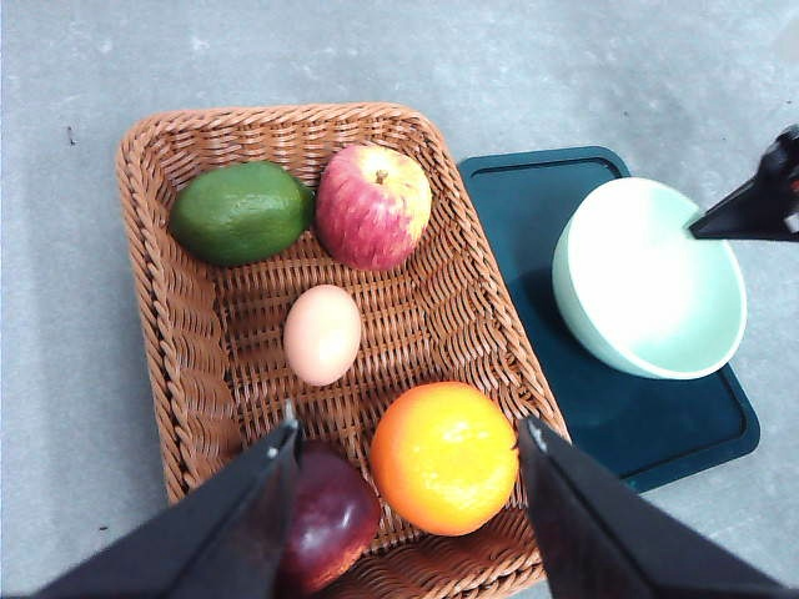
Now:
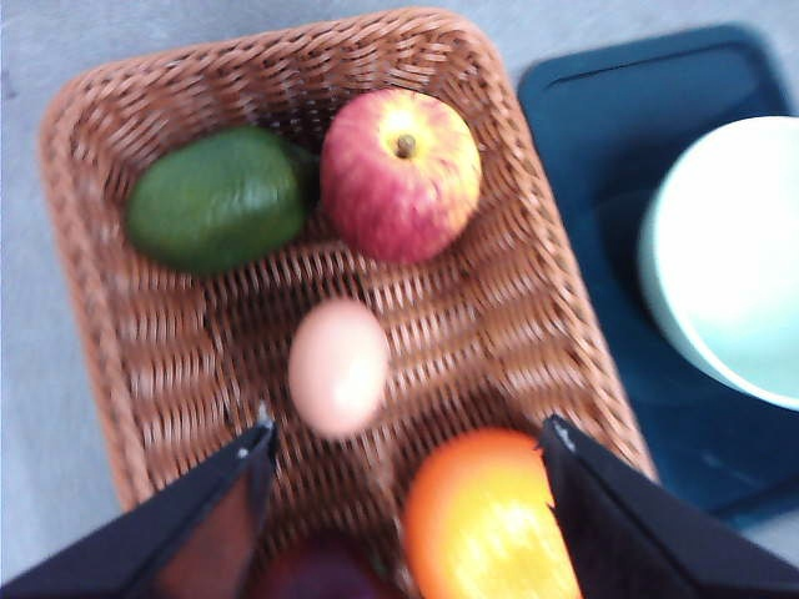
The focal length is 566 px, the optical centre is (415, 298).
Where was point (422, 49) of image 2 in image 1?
[389, 129]
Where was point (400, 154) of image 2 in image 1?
[377, 180]
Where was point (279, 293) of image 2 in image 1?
[273, 290]
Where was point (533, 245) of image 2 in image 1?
[467, 252]
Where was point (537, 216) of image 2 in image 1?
[470, 232]
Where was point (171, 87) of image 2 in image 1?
[212, 133]
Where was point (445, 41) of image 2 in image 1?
[405, 125]
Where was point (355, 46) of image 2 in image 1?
[343, 122]
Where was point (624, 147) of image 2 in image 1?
[529, 216]
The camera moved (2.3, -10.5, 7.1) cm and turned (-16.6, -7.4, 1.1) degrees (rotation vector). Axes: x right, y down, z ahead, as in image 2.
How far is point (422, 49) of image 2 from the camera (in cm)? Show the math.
Same point in image 1: (389, 129)
Lens distortion: small
Without the rotation = (389, 129) rotated by (16.6, 7.4, -1.1) degrees = (459, -74)
Parallax in y = -74 - 49 = -123 px
Pixels from centre = -74 - 298 = -372 px
Depth = (focal length * move down - pixels from centre * move ahead) / parallax = (566 * (-10.5) - (-372) * 7.1) / (-123) = (-5943 - (-2641.2)) / (-123) = -3301.8 / (-123) = 26.8 cm
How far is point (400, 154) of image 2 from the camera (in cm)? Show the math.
Same point in image 1: (377, 180)
Lens distortion: small
Without the rotation = (377, 180) rotated by (16.6, 7.4, -1.1) degrees = (446, -8)
Parallax in y = -8 - 154 = -162 px
Pixels from centre = -8 - 298 = -306 px
Depth = (focal length * move down - pixels from centre * move ahead) / parallax = (566 * (-10.5) - (-306) * 7.1) / (-162) = (-5943 - (-2172.6)) / (-162) = -3770.4 / (-162) = 23.3 cm
